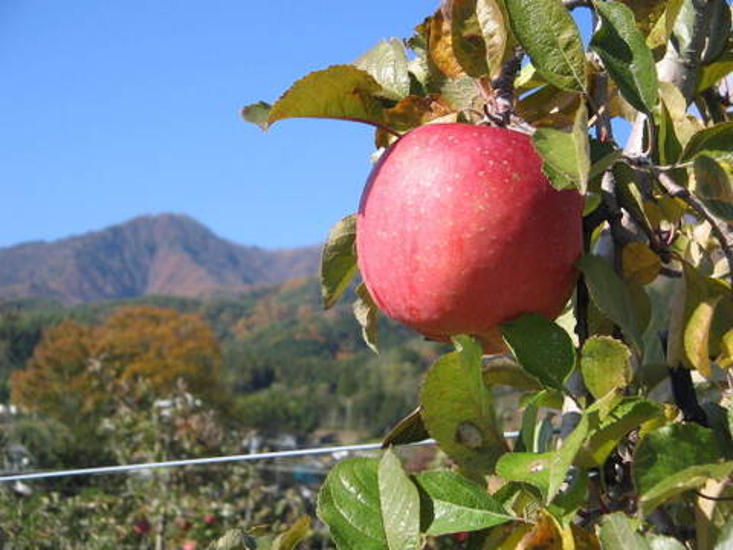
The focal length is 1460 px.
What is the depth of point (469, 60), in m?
0.621
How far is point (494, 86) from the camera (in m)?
0.625
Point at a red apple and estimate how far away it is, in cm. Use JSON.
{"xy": [466, 231], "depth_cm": 57.4}
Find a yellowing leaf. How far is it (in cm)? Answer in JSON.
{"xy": [700, 335], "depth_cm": 57.6}
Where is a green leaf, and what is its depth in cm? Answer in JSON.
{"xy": [461, 408], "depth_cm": 58.4}
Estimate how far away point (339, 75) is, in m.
0.605
